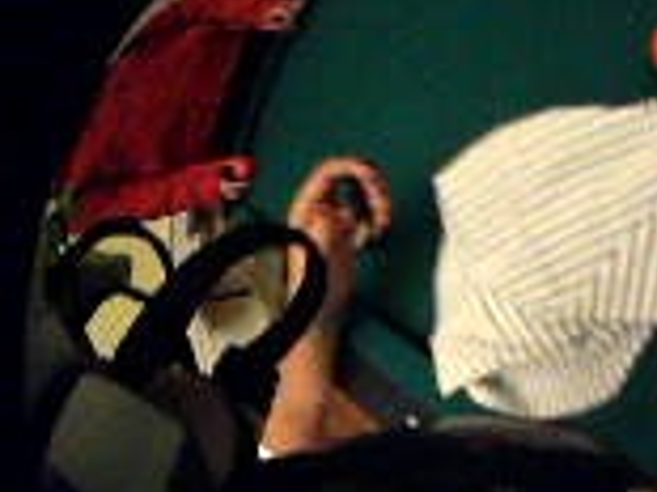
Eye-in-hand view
I'd like the distance from the camera to the spot at pixel [612, 405].

19.0 centimeters

I'd like the distance from the camera to the spot at pixel [642, 299].

15.5 centimeters

I'd like the distance from the camera to the spot at pixel [531, 337].

22.6 centimeters

I'd like the distance from the camera to the spot at pixel [642, 430].

16.4 centimeters

